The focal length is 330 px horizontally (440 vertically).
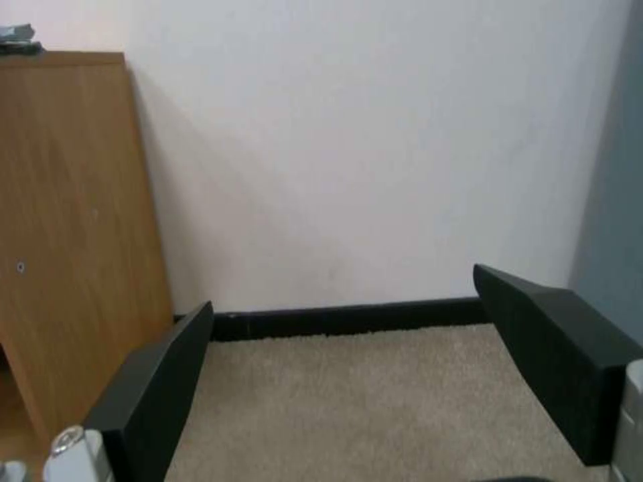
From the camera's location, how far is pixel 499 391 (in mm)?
581

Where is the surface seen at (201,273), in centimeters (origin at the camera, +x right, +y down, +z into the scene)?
(-24.0, 4.6, 64.5)

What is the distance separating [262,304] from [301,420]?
0.654 ft

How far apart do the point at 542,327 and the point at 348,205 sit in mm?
531

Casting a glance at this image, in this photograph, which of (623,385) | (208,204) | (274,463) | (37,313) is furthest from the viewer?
(208,204)

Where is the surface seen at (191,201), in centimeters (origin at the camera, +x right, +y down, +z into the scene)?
(-24.1, -5.7, 60.1)

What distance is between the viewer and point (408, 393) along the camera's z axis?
22.90 inches

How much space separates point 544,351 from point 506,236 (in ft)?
2.09

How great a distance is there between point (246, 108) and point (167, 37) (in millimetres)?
147

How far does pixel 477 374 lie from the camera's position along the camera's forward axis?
608 mm

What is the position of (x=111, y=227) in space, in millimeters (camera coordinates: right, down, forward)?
(-309, -16, 473)

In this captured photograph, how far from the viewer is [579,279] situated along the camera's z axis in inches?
25.94

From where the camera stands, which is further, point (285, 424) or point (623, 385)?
point (285, 424)

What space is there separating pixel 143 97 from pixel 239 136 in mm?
167

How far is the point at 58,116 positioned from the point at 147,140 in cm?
18.9

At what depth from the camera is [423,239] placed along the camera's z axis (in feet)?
2.10

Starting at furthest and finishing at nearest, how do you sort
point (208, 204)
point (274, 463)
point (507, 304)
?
1. point (208, 204)
2. point (274, 463)
3. point (507, 304)

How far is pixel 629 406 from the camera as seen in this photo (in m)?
0.07

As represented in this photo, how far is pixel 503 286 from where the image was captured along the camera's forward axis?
0.10m

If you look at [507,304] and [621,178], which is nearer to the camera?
[507,304]

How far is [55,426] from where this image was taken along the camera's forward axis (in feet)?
1.20

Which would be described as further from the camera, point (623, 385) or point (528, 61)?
point (528, 61)

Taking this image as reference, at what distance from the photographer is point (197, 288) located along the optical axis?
0.66 meters
